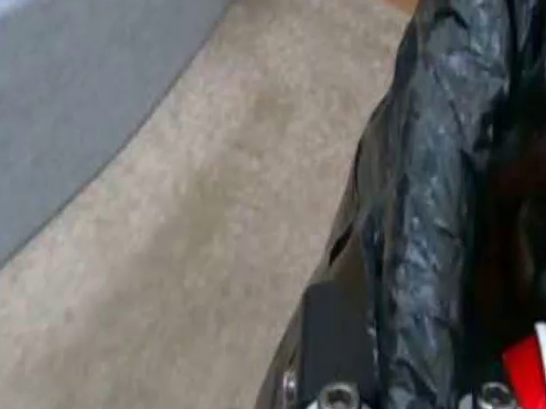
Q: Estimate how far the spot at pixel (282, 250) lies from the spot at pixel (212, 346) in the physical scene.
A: 10.2 cm or so.
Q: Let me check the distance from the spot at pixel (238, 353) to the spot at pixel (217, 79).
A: Around 25.5 cm, point to point.
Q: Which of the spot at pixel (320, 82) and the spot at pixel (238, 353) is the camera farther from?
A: My answer is the spot at pixel (320, 82).
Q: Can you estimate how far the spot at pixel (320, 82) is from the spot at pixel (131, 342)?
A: Estimated: 31.6 cm.
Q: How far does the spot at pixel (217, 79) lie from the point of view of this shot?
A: The depth is 62.6 cm.
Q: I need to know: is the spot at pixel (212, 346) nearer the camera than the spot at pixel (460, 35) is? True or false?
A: False
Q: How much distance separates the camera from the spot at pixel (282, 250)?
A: I'd say 52.8 cm.
